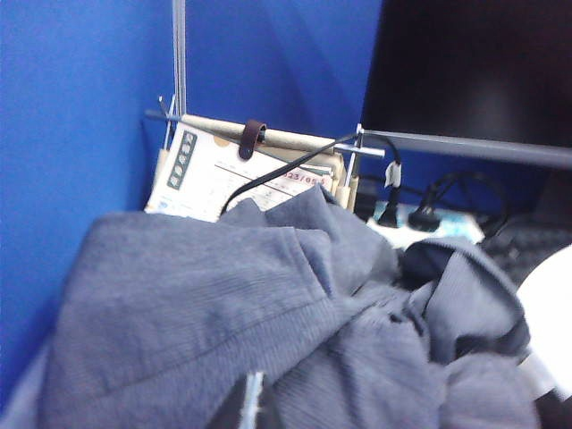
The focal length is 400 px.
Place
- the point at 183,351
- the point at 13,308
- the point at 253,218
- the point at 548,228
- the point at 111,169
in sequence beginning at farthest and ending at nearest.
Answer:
the point at 548,228 > the point at 111,169 > the point at 253,218 > the point at 13,308 > the point at 183,351

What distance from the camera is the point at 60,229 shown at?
0.970ft

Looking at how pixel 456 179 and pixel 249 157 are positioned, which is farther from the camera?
pixel 456 179

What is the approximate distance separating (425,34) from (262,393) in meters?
0.408

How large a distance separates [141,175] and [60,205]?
155 millimetres

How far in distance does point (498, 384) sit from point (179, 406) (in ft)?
0.463

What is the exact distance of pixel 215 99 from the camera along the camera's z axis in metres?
0.575

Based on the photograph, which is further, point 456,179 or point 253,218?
point 456,179

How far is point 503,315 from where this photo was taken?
23.3 centimetres

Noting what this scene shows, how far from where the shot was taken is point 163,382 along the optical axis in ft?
0.499

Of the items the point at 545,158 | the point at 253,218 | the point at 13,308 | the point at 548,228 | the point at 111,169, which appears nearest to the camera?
the point at 13,308

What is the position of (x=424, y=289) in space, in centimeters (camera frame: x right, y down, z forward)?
(7.6, 4.3, 23.6)

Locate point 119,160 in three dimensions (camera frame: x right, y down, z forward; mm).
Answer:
(-165, -52, 387)

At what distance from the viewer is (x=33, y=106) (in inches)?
9.83

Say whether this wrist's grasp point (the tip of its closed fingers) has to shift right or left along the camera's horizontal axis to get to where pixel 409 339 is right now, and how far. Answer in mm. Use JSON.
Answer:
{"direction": "right", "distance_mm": 55}

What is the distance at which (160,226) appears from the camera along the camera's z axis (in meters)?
0.240

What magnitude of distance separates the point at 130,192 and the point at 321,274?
30.5cm

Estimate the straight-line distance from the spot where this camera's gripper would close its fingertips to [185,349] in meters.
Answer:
0.075

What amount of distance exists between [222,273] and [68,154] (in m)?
0.185

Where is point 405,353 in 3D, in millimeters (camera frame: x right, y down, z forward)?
(43, 53, 155)

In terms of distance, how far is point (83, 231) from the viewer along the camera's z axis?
330mm

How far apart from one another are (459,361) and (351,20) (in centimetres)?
45.5

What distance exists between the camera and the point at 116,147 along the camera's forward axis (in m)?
0.380

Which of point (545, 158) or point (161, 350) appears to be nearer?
point (161, 350)

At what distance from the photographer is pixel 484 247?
0.443m

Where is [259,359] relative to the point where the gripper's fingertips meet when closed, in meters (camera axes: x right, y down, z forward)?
(-0.003, 0.015, 0.055)

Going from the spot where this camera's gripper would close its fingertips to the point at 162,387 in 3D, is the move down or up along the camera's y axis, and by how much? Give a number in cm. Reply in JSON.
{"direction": "down", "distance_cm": 2.6}
